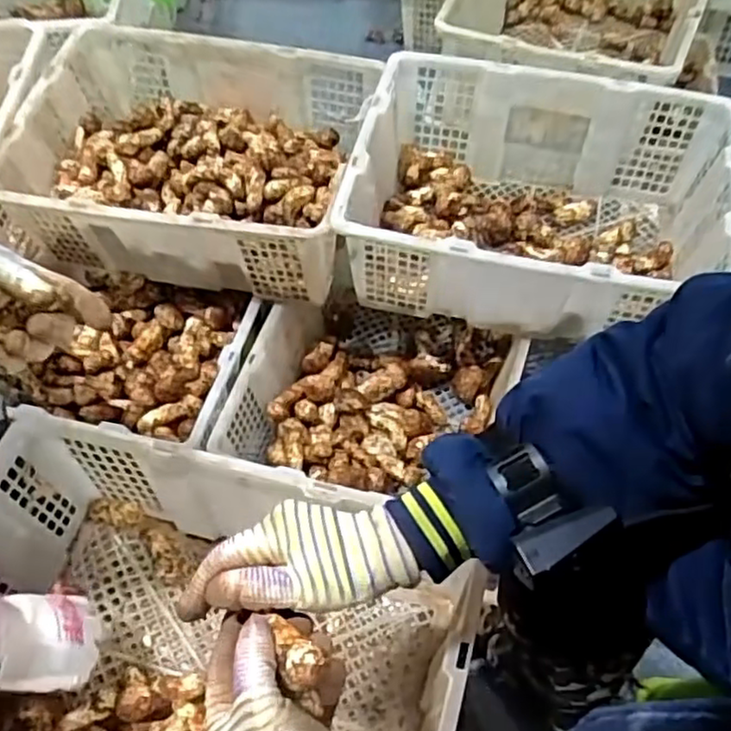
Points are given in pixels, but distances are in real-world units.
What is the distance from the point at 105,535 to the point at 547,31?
1.133 meters

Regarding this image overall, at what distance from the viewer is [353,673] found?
0.670m

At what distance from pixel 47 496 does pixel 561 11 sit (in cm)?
120.0

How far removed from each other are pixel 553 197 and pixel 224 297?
0.527 meters

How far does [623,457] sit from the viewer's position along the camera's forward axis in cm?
41.8

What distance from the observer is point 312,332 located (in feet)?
3.584

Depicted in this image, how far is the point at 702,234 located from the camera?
0.891 meters

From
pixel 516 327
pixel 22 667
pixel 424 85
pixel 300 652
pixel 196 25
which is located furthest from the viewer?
pixel 196 25

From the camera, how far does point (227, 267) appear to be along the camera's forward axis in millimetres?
967

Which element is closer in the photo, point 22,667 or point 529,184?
point 22,667

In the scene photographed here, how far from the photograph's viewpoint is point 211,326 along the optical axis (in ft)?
3.542

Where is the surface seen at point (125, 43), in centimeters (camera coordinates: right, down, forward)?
(-35.9, -47.6, 109.7)

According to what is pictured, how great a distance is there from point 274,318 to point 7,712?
0.582 m

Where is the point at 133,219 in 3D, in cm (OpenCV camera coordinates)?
(-29.2, -18.0, 89.5)

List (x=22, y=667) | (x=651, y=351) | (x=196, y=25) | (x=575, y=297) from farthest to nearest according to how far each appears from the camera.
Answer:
(x=196, y=25) > (x=575, y=297) > (x=22, y=667) > (x=651, y=351)

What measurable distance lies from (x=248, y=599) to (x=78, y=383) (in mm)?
677

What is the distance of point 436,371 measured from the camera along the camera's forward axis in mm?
1079

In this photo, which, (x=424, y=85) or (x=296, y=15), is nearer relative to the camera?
(x=424, y=85)

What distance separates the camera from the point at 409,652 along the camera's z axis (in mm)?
685

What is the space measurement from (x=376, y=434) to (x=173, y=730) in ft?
1.619

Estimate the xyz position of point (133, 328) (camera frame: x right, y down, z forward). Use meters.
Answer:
(-0.379, -0.057, 1.140)

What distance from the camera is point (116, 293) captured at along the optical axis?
1137 millimetres

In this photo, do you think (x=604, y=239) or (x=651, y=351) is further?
(x=604, y=239)
